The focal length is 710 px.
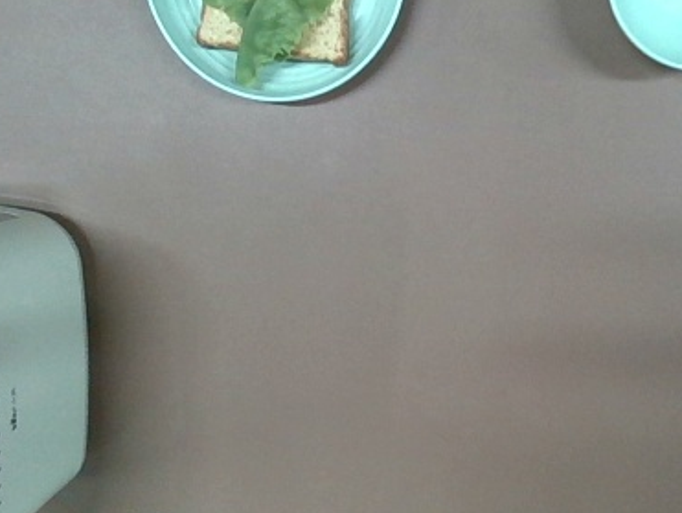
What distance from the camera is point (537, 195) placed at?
559mm

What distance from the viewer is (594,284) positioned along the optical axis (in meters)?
0.56

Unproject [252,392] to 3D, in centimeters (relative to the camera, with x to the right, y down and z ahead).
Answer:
(-7.6, 12.0, 63.2)

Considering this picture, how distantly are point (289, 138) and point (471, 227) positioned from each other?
0.534 ft

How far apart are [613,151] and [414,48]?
0.17 meters

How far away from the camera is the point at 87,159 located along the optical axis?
24.41 inches

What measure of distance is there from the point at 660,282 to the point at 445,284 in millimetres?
176

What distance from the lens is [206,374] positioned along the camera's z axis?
2.089ft

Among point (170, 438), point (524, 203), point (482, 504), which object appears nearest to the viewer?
point (524, 203)

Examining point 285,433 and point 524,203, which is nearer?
point 524,203

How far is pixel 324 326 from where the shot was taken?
61.0cm

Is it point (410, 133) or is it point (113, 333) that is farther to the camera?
point (113, 333)

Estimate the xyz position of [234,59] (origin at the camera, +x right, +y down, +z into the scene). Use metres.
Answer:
(-0.081, -0.152, 0.574)

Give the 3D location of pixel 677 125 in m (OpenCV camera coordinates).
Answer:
(0.262, -0.102, 0.532)

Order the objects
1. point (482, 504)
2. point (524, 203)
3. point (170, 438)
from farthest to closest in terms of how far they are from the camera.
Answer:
point (170, 438) → point (482, 504) → point (524, 203)

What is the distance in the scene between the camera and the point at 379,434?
619mm

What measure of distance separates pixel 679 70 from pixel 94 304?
518mm

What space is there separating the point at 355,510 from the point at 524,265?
0.880 feet

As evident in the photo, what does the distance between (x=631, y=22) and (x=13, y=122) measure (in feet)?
1.62

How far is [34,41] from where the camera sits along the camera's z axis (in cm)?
61.1

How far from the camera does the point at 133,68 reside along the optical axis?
23.64 inches

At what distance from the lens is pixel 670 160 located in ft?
1.76

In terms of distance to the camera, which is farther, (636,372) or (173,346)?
(173,346)
